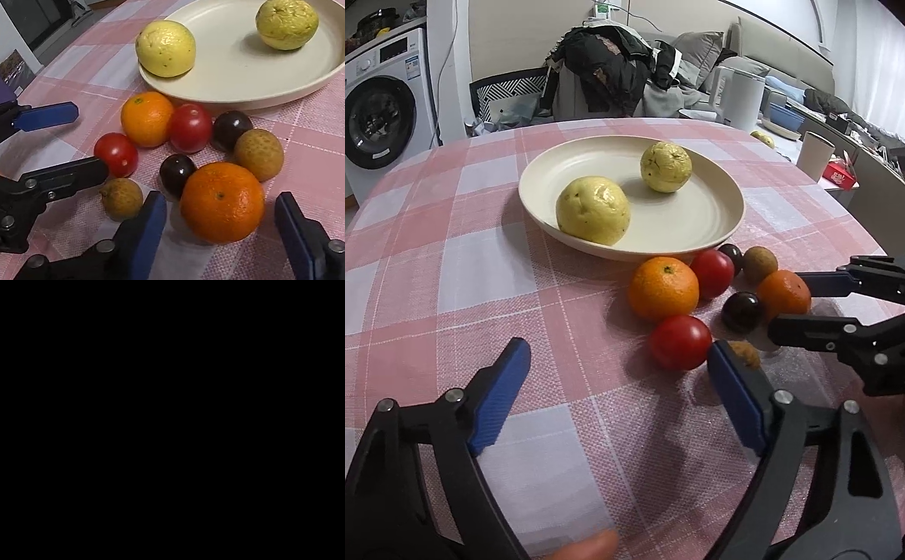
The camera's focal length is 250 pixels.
From where the picture was taken, the small brown fruit @ (122, 197) is about 13.3 centimeters away.
The range offset of point (152, 10) beyond point (332, 18) is 15.9 centimeters.
Measured from the camera, point (104, 112) sits behind the red tomato @ (116, 154) by 6.3 centimeters.
Depth comparison of point (270, 91) and point (232, 22): the farther is point (232, 22).
Going straight from the red tomato @ (116, 154) to the small brown fruit @ (122, 197) covers 2.7 centimeters.
From the camera's viewpoint, the farther of point (193, 184) and point (147, 120) is point (147, 120).
As the crow flies, point (193, 184) to point (104, 112) is 13.0 centimeters.
